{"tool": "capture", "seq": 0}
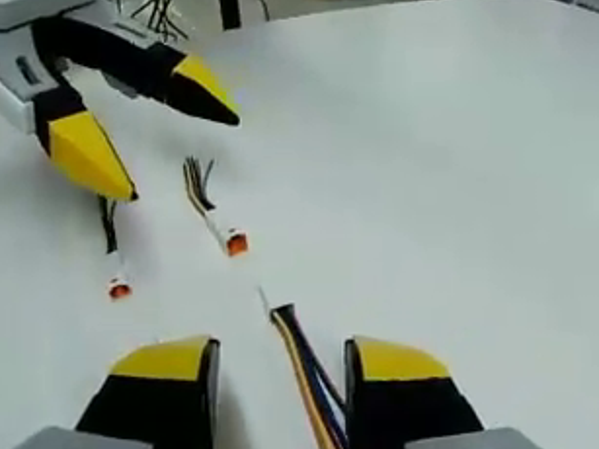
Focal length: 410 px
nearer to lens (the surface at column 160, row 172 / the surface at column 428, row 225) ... the surface at column 428, row 225
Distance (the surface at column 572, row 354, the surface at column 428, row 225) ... 9.8 cm
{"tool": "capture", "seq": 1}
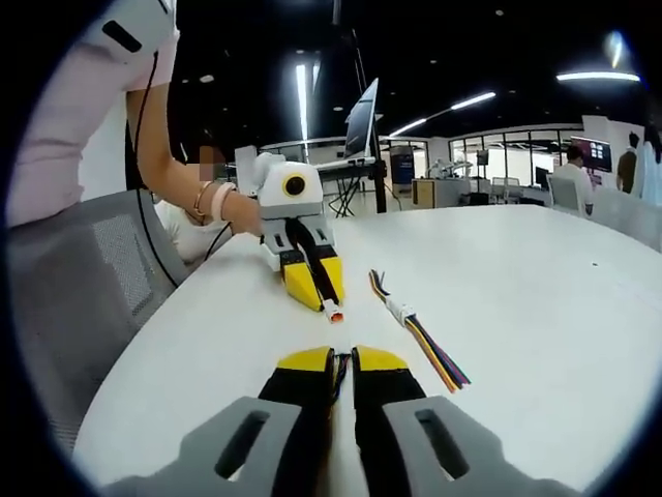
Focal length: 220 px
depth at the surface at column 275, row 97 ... 299.5 cm
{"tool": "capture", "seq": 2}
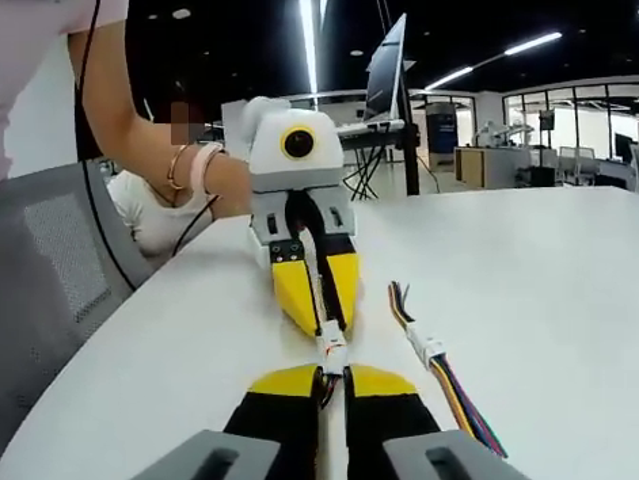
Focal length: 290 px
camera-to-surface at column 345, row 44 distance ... 359.7 cm
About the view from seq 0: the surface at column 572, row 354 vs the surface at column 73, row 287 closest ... the surface at column 572, row 354
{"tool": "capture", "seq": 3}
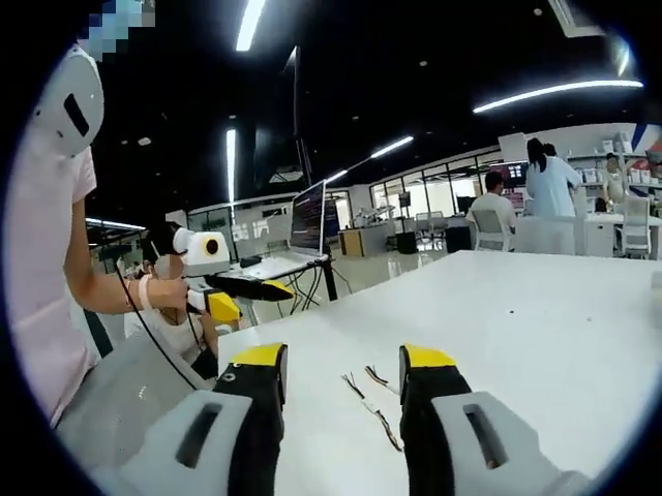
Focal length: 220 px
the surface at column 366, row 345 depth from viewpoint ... 42.2 cm
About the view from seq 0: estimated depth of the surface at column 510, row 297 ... 16.2 cm
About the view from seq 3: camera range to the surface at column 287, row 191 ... 530.4 cm
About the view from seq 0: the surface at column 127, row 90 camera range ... 22.9 cm
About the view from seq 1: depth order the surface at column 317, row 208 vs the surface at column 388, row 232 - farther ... the surface at column 388, row 232
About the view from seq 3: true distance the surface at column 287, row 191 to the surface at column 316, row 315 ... 513.4 cm
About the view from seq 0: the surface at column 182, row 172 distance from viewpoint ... 25.2 cm
